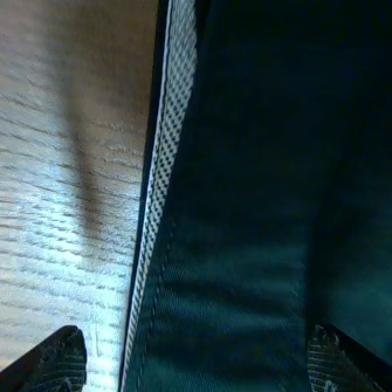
Operator: To reach the black cloth at (348, 174), how far do I go left or right, up or down, forward or back? Answer in mm. A rough figure will do. Use a full sentence.
Robot: Expressed in the hand's own frame, the displacement to the black cloth at (348, 174) is 46 mm right, 32 mm up and 36 mm forward.
